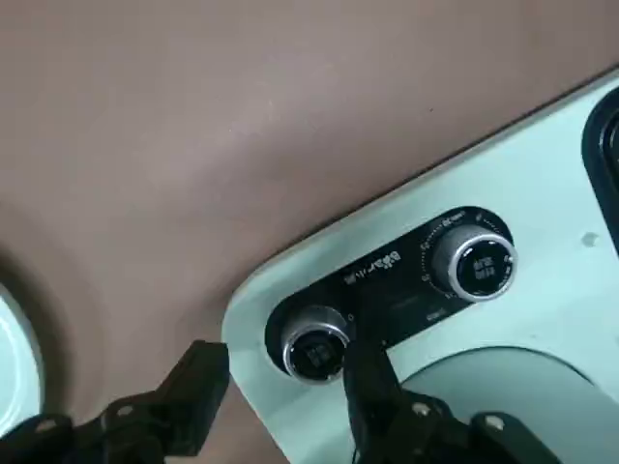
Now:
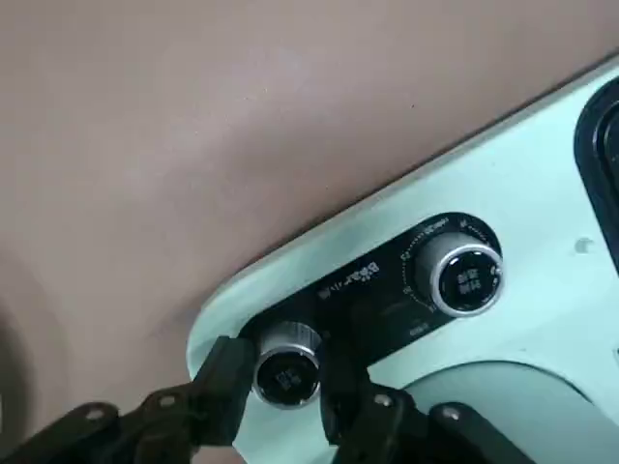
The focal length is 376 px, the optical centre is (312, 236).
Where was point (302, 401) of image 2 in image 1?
[329, 376]
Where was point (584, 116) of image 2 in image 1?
[591, 121]
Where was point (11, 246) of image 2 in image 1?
[58, 234]
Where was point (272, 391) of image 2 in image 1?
[303, 367]
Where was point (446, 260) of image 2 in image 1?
[463, 249]
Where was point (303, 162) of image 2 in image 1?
[328, 161]
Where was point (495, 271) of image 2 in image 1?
[508, 259]
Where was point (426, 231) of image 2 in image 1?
[444, 223]
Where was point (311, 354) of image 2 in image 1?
[340, 332]
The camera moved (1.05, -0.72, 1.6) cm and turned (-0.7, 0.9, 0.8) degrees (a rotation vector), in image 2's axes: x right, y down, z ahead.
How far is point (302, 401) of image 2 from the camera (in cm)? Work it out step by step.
Same point in image 1: (329, 376)
Lens distortion: small
Corrected for the turn = (329, 376) rotated by (0.7, -0.9, -0.8) degrees = (325, 370)
Parallax in y = 370 - 401 = -31 px
Pixels from centre = 370 - 236 = 134 px
Depth = (focal length * move down - pixels from centre * move ahead) / parallax = (376 * (-0.72) - 134 * 1.6) / (-31) = (-270.72 - 214.4) / (-31) = -485.12 / (-31) = 15.6 cm
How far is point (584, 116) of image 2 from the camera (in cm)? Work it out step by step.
Same point in image 1: (591, 121)
Lens distortion: small
Corrected for the turn = (591, 121) rotated by (0.7, -0.9, -0.8) degrees = (581, 113)
Parallax in x = 581 - 584 = -3 px, too small to triangulate
Depth by eye: about 16.1 cm
